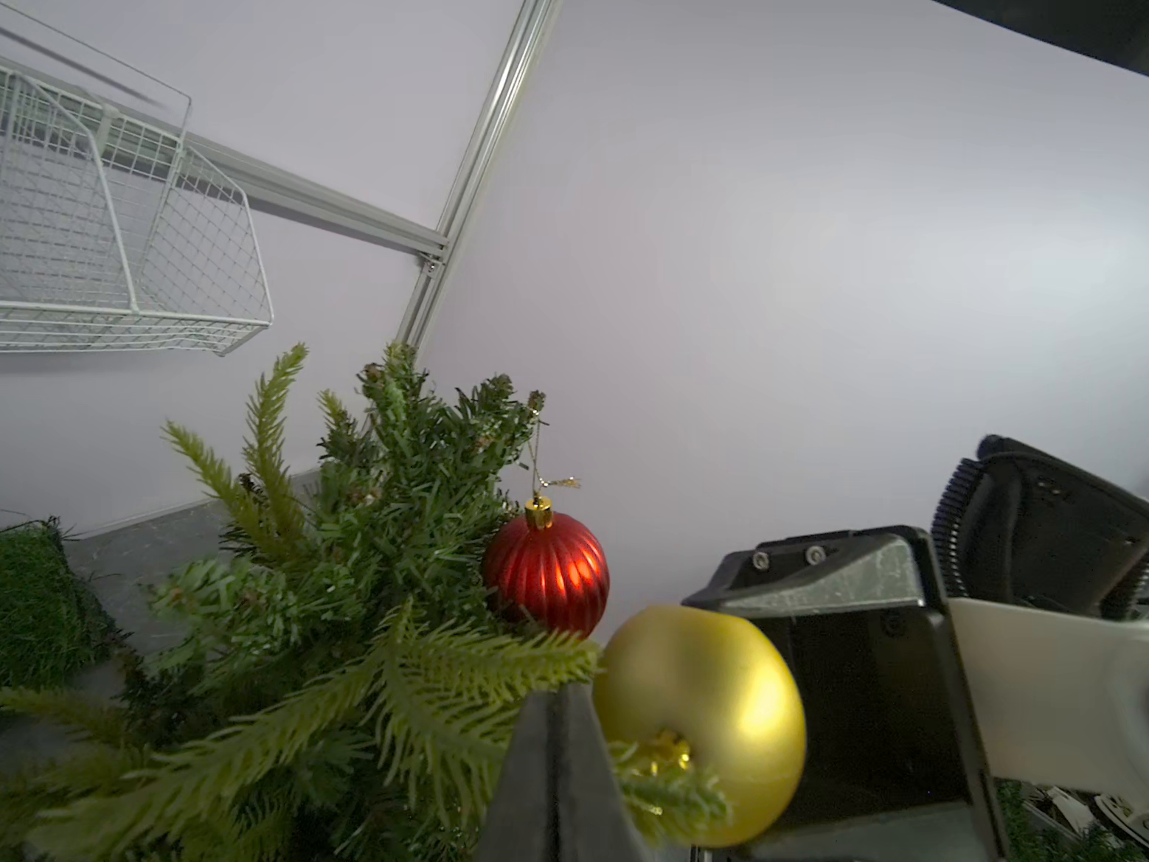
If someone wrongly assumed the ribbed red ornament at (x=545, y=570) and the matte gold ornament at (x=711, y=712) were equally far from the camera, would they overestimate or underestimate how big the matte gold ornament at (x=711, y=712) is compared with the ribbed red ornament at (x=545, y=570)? overestimate
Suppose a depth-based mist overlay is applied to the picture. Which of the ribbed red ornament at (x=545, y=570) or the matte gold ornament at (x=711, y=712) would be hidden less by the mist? the matte gold ornament
